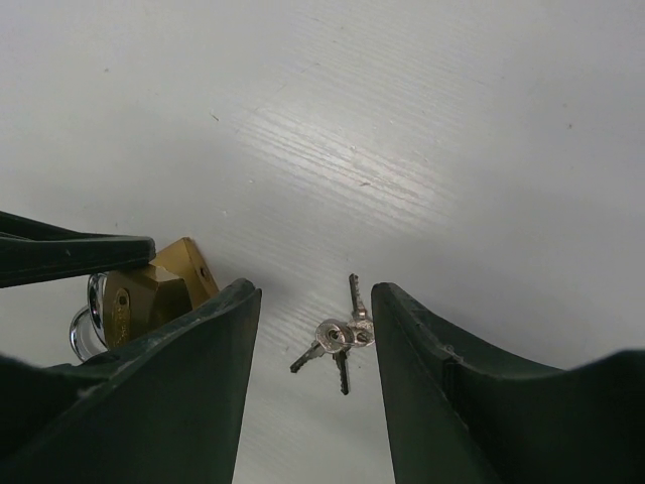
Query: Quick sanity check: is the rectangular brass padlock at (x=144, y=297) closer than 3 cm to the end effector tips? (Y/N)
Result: N
